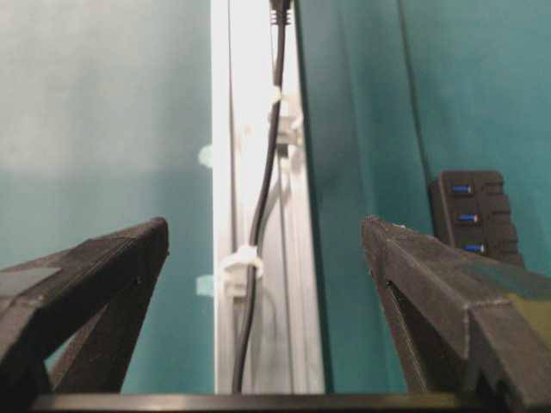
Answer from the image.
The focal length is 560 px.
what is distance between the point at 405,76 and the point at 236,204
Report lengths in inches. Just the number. 6.8
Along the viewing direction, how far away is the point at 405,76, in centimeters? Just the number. 42.8
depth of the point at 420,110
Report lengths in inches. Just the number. 16.4
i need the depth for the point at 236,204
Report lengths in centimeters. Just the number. 36.1
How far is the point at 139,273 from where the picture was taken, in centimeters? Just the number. 12.9
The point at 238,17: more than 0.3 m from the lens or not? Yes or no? Yes
